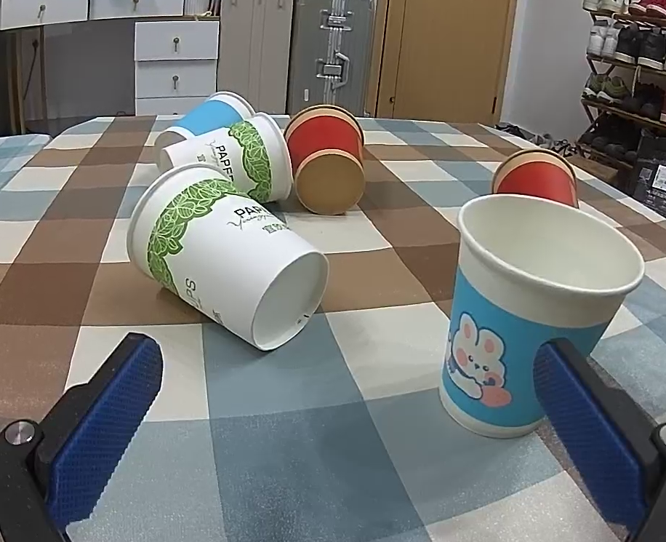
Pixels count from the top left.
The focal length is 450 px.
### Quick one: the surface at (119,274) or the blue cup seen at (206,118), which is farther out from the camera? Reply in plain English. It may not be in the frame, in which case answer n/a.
The blue cup seen at (206,118) lies farther out.

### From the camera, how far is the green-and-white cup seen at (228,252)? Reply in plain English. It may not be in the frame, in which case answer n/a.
Depth: 8.2 in.

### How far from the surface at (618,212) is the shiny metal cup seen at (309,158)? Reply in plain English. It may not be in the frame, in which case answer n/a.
n/a

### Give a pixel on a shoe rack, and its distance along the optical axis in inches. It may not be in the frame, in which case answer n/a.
(657,71), 63.1 in

